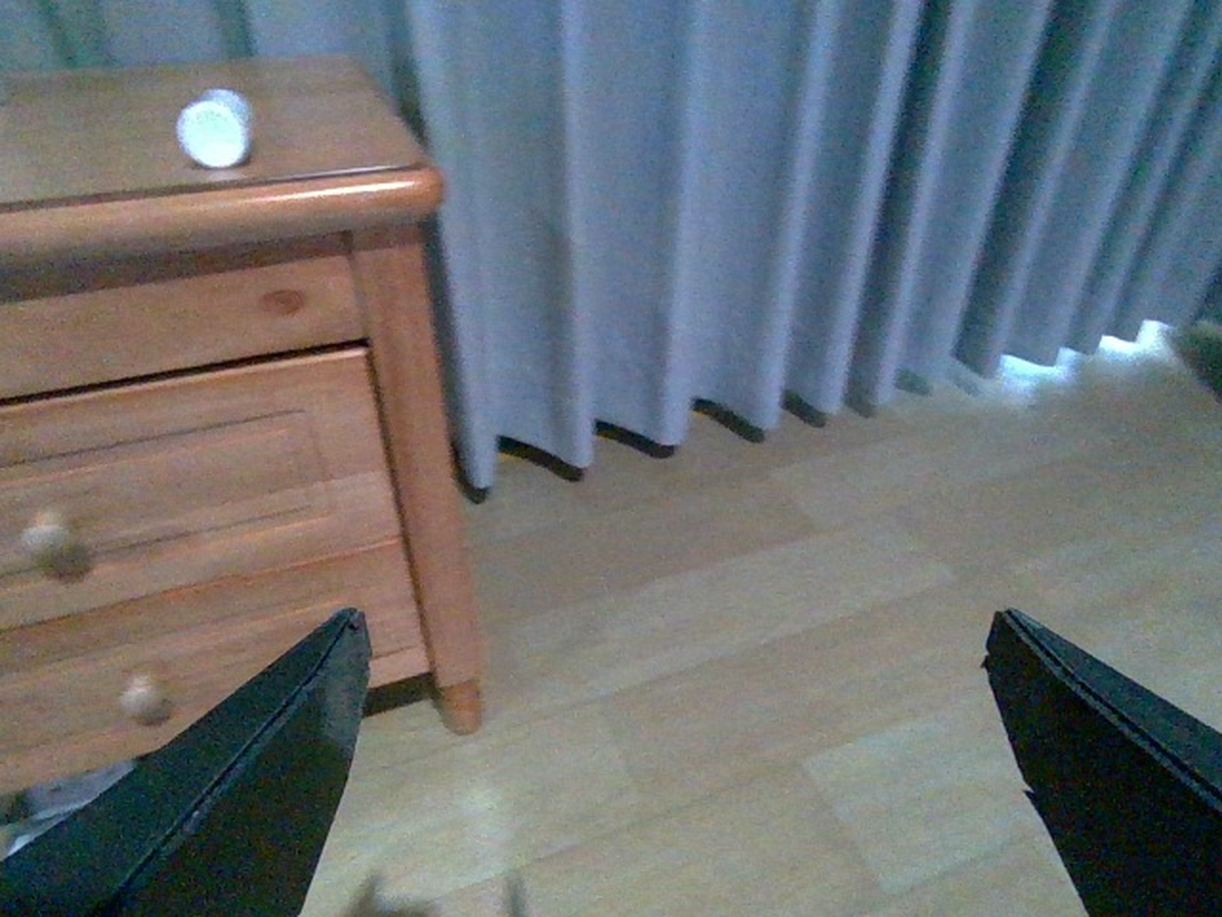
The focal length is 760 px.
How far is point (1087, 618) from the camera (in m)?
0.823
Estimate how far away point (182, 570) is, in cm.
47.6
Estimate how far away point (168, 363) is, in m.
0.401
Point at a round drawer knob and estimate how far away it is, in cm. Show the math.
Position in the image: (146, 705)
Edge pixels: (124, 689), (170, 712)
Size in pixels = sqrt((170 - 124)**2 + (712 - 689)**2) = 51 px
Actual size ~ 3.6 cm
Depth = focal length * actual size / size in pixels = 760 * 3.6 / 51 = 53.6 cm
